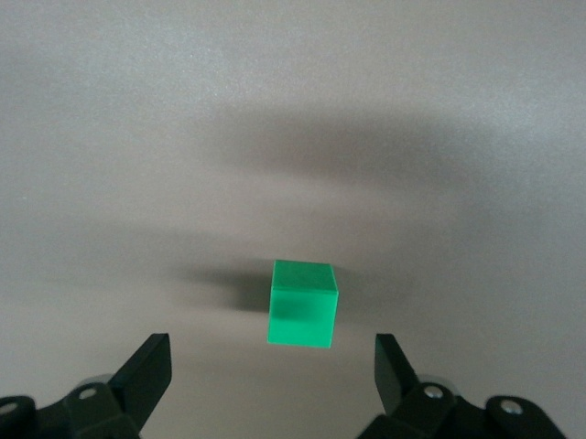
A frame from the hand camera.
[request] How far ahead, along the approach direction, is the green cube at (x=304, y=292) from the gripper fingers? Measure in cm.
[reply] 1.5 centimetres.
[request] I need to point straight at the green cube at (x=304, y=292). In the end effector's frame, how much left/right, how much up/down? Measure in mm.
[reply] Right by 15 millimetres, up by 27 millimetres.
